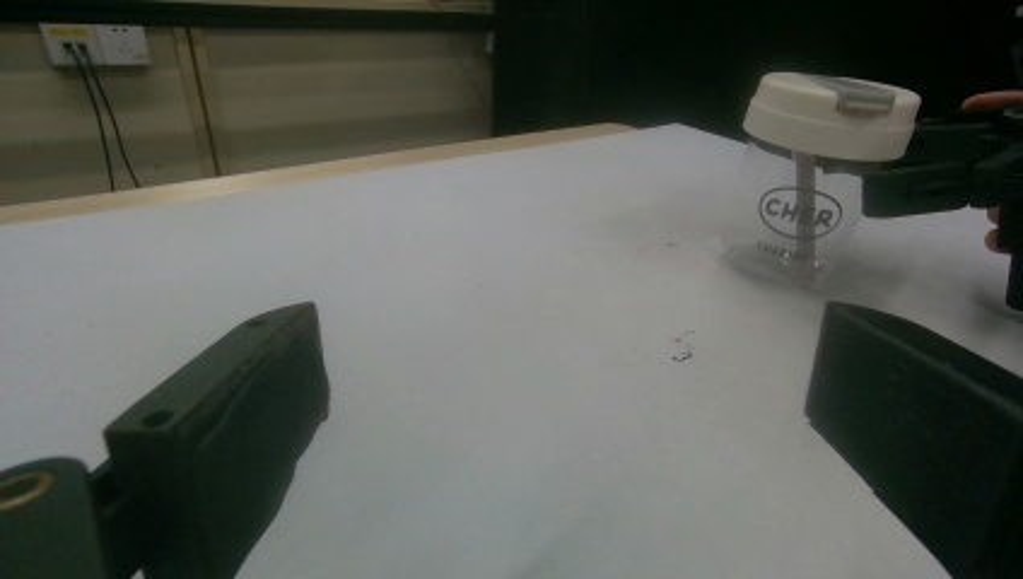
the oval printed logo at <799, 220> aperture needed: 0.024 meters.
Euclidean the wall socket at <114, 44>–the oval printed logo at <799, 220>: 1.370 meters.
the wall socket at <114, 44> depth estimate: 1.098 meters.
